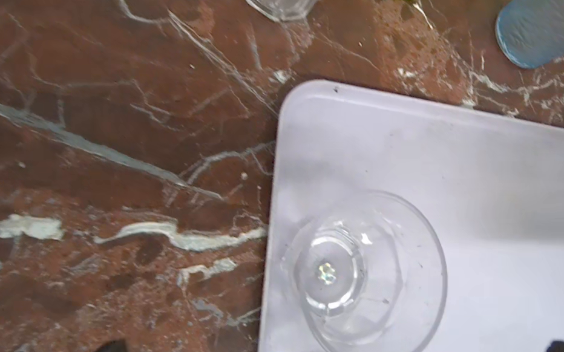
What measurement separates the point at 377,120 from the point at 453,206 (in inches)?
3.68

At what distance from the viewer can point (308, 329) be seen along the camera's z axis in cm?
28.9

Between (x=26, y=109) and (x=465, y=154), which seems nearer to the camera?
(x=26, y=109)

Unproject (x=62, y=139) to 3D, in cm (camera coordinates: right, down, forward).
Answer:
(-13.6, -2.4, 28.1)

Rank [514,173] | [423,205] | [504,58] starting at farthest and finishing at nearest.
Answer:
[504,58]
[514,173]
[423,205]

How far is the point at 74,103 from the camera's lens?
0.286 m

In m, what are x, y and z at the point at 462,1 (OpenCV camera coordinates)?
(0.180, -0.163, 0.372)

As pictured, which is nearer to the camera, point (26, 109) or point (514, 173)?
point (26, 109)

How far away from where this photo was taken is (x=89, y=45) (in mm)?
293

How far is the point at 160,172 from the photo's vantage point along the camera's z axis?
289 millimetres

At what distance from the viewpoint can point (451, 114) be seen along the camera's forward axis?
1.110ft

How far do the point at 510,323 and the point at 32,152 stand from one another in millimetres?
365

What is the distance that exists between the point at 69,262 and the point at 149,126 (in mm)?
90

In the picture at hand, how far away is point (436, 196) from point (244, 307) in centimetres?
16.9

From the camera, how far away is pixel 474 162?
341 millimetres

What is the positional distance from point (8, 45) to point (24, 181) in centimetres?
8.4

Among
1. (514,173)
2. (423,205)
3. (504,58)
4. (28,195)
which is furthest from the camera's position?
(504,58)

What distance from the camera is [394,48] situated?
0.346 m

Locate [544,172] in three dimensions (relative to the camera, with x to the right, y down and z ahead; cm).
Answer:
(24.9, -0.3, 35.5)

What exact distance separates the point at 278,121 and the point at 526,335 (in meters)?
0.260

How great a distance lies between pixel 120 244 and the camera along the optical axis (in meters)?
0.278

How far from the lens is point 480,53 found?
36.6cm

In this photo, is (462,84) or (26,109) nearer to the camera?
(26,109)
